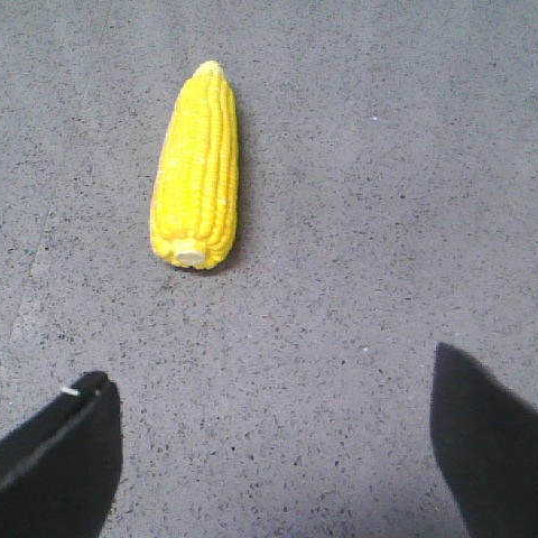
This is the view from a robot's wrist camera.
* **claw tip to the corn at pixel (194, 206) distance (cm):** 21.4
